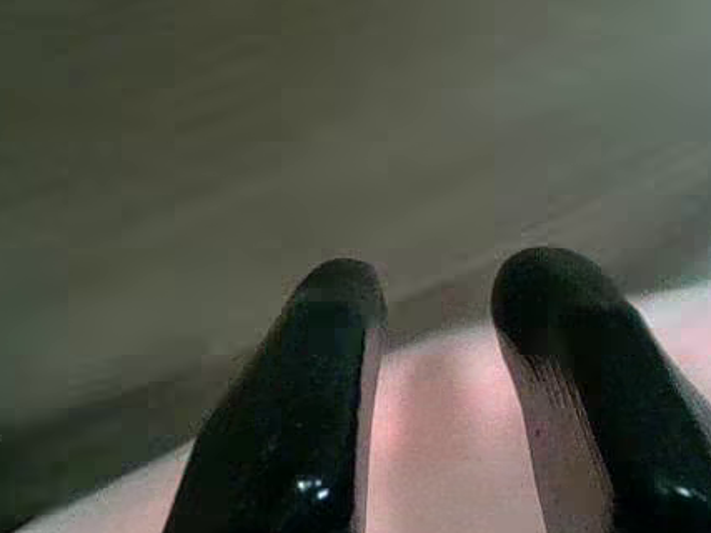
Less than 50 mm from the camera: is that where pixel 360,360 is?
No.
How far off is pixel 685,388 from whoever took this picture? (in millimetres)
67 mm.
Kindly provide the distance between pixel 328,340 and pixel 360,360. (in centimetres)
0.4 cm.
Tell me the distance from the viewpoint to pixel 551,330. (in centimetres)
7.6 cm.
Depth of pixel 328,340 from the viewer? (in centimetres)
7.2 cm.
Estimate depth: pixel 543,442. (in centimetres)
8.5 cm.
